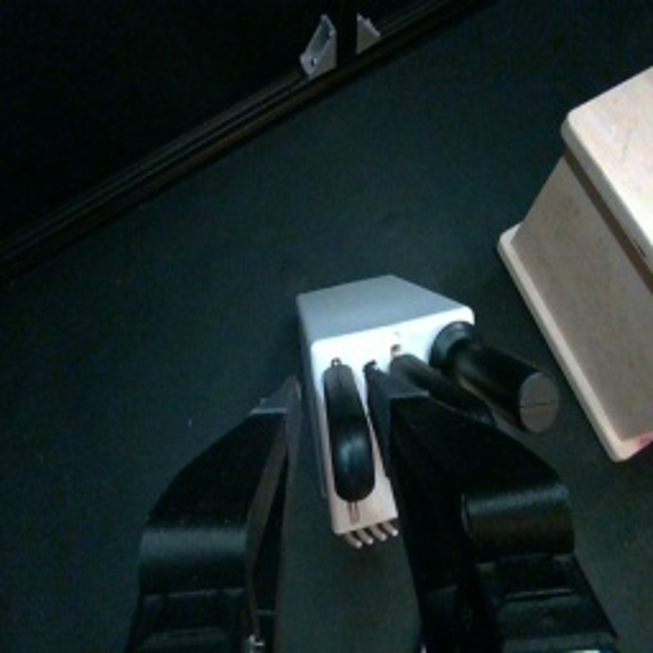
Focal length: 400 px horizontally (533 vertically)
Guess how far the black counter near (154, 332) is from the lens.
31 centimeters or so.
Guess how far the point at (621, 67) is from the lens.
37 centimeters or so.
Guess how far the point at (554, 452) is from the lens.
28 centimeters or so.
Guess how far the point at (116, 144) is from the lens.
31 centimeters or so.
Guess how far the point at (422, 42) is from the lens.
38 centimeters or so.
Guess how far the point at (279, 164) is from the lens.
35 centimeters or so.
